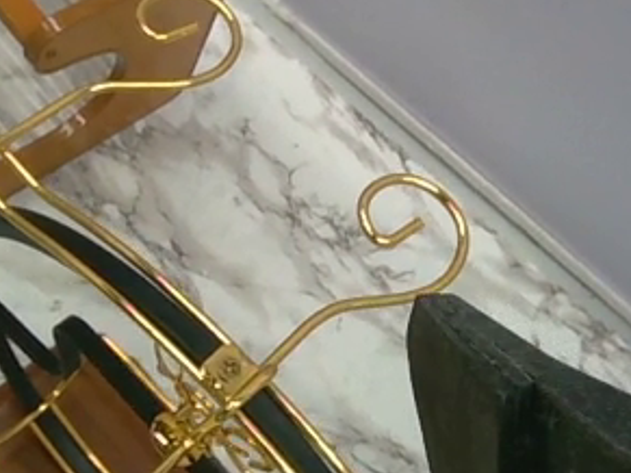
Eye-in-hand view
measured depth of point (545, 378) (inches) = 4.1
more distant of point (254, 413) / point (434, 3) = point (434, 3)
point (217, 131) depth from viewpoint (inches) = 25.2
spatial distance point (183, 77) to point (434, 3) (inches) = 7.6
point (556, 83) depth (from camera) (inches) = 24.5
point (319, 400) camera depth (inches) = 23.1
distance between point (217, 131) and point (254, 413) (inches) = 16.0
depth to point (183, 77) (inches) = 23.9
